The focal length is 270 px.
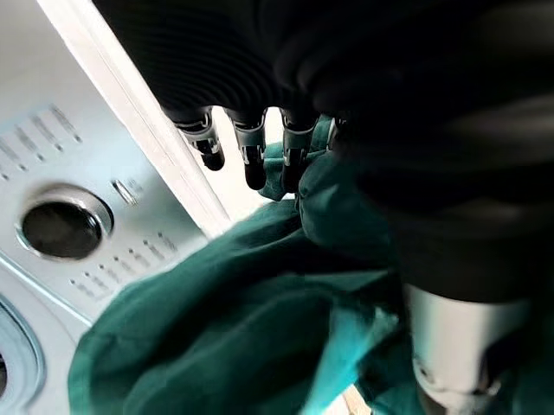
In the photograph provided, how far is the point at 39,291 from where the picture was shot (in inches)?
10.43

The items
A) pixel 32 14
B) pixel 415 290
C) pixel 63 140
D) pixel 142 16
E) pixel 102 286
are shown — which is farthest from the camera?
pixel 102 286

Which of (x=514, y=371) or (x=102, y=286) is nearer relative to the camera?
(x=514, y=371)

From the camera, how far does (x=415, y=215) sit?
2.74 inches

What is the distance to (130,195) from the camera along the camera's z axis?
0.750 feet

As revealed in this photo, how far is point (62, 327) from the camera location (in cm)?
29.7

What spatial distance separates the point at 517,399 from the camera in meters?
0.10

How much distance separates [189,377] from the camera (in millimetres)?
76

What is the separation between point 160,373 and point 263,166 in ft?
0.46

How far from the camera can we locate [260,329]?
0.08 metres

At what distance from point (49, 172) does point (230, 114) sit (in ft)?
0.59

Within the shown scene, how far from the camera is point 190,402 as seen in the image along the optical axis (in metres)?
0.07

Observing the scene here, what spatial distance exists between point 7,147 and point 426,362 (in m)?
0.28

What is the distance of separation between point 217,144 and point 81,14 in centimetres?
12.4

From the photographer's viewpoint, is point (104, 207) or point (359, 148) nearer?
point (359, 148)

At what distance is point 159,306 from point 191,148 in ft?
0.59

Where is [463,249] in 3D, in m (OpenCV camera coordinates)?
(0.045, 0.007, 0.067)

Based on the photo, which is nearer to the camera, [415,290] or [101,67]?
[415,290]

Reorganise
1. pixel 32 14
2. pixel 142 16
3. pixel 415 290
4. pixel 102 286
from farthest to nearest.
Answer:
1. pixel 102 286
2. pixel 32 14
3. pixel 415 290
4. pixel 142 16

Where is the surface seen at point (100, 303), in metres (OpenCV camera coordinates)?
(-0.191, 0.084, 0.286)

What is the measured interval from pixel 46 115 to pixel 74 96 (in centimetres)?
2.4

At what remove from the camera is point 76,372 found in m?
0.08

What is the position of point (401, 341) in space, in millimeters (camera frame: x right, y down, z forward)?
(43, 43, 99)
